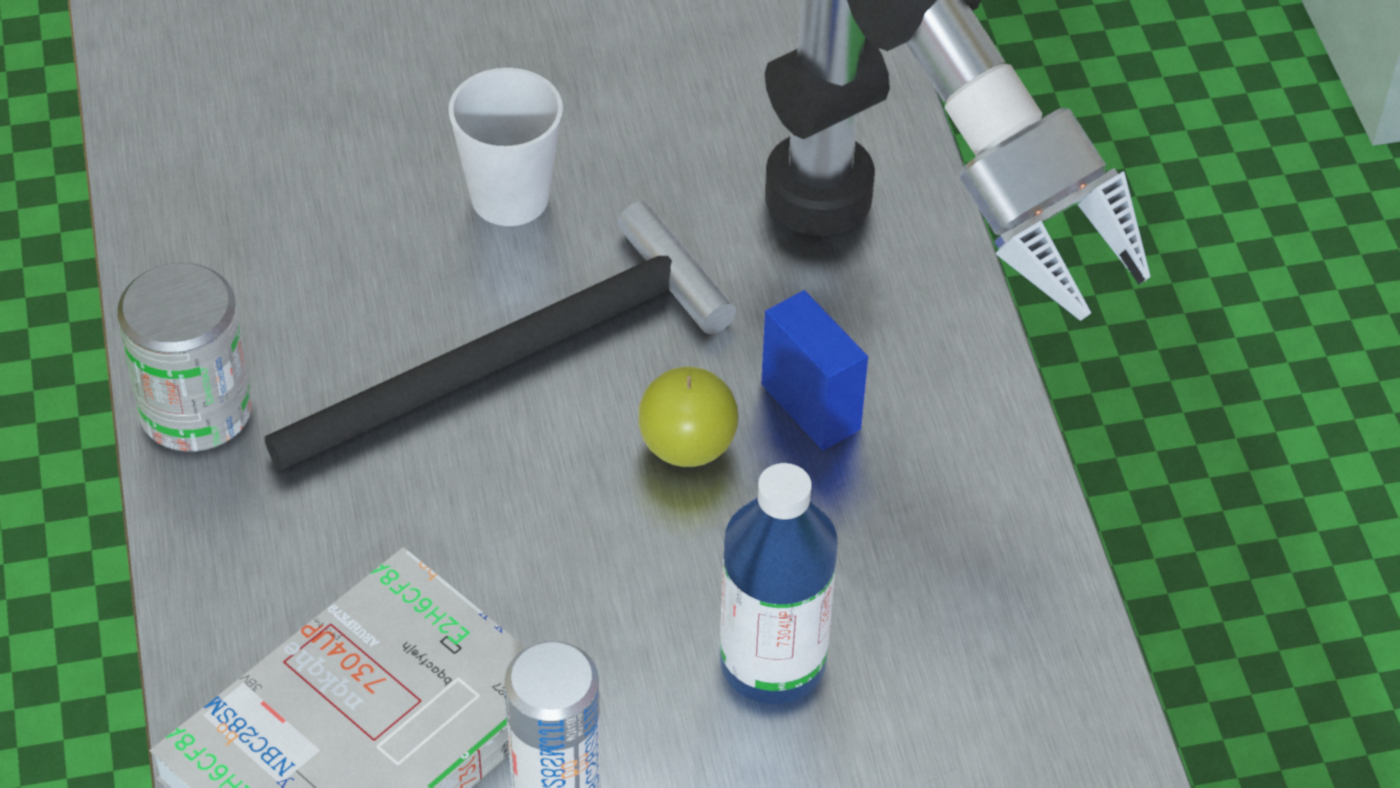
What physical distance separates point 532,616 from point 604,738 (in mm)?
100

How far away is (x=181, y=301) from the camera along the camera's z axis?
181.3 centimetres

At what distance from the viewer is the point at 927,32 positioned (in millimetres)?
1737

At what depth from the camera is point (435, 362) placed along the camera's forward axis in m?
1.895

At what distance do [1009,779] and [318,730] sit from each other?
0.415 m

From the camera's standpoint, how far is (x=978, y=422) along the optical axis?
1.904 meters

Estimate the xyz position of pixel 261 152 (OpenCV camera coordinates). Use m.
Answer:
(-0.312, -0.172, 2.046)

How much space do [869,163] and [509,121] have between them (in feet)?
0.829

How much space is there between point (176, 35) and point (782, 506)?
726mm

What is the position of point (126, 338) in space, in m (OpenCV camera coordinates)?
(-0.360, -0.035, 1.805)

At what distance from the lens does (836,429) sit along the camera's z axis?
1.878m

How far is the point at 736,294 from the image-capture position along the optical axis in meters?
1.970

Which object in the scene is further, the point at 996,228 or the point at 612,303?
the point at 612,303

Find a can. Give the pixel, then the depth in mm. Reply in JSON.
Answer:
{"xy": [185, 356], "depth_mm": 1798}

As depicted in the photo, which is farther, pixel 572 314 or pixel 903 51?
pixel 903 51

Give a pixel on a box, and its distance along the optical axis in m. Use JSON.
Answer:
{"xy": [813, 369], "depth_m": 1.840}

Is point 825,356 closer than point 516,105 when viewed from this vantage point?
Yes

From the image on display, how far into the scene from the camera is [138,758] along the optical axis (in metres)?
2.599

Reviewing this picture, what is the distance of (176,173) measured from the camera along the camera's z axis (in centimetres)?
203.2
